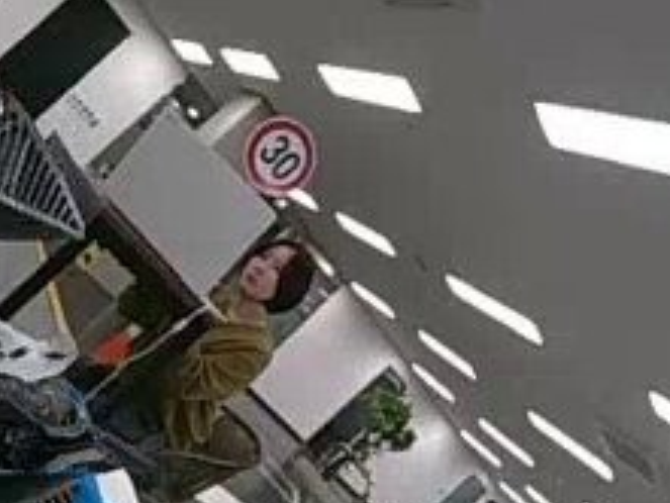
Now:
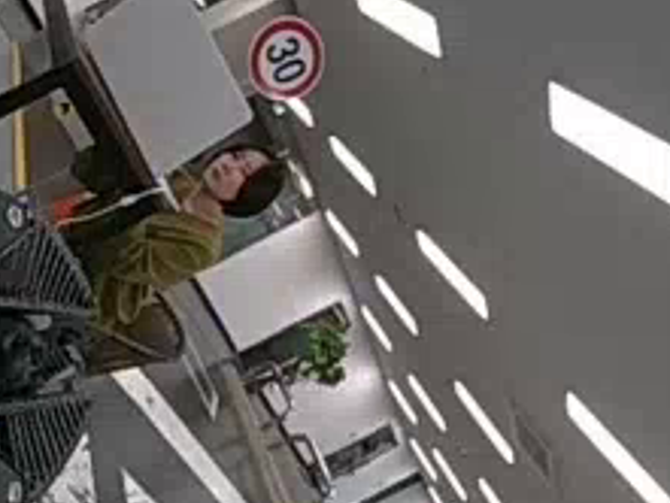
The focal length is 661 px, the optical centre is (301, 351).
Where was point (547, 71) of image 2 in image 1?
[528, 94]
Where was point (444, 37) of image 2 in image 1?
[419, 93]
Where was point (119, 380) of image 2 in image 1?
[204, 501]
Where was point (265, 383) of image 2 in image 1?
[339, 465]
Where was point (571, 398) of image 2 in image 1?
[655, 397]
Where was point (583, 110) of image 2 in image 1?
[576, 119]
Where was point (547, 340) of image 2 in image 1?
[610, 347]
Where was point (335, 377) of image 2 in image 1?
[406, 440]
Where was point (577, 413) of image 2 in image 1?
[666, 411]
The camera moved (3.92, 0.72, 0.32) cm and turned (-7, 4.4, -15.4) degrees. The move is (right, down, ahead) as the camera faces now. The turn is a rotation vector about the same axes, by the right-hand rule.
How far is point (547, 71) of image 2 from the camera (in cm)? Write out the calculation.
Same point in image 1: (528, 94)
Lens distortion: small
Corrected for the turn = (528, 94) rotated by (7, -4.4, 15.4) degrees = (555, 72)
Shift in x = 555 − 547 = 8 px, too small to triangulate
Depth by eye ≈ 312.6 cm
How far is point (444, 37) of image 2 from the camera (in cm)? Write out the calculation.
Same point in image 1: (419, 93)
Lens distortion: small
Corrected for the turn = (419, 93) rotated by (7, -4.4, 15.4) degrees = (450, 37)
Shift in x = 450 − 444 = 6 px, too small to triangulate
Depth by eye ≈ 389.7 cm
